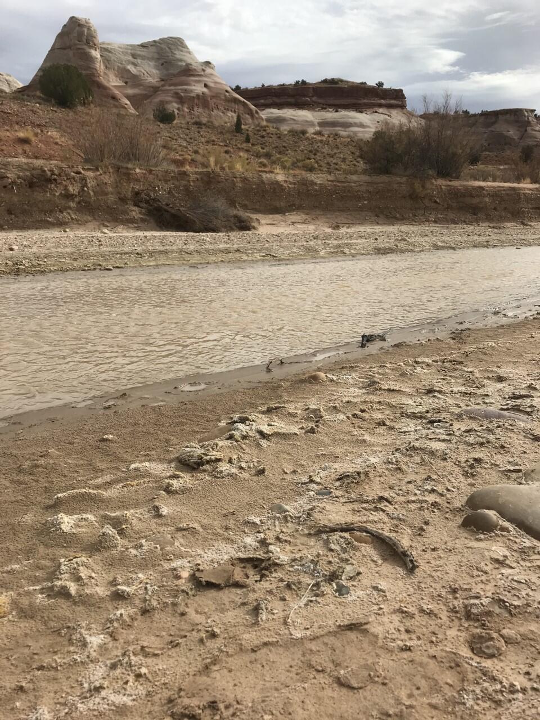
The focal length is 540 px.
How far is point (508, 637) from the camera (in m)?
1.79
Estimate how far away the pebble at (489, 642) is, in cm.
176.3
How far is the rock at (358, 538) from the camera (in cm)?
235.7
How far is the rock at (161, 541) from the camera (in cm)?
240.4
